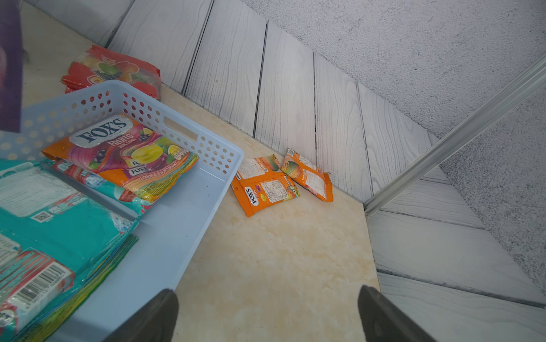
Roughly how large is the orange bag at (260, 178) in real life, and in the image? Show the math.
Physical span ~ 12.3 cm
Opposite edges: (252, 158), (271, 205)
Span in the image = sqrt((271 - 252)**2 + (205 - 158)**2) = 51 px
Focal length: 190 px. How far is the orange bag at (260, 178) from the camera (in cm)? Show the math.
Depth = focal length * physical span / span in the image = 190 * 12.3 / 51 = 45.8 cm
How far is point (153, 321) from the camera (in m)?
0.07
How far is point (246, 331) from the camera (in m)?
0.26
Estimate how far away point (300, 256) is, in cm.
37.9
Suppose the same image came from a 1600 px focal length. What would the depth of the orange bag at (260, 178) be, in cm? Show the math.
Depth = focal length * physical span / span in the image = 1600 * 12.3 / 51 = 385.9 cm
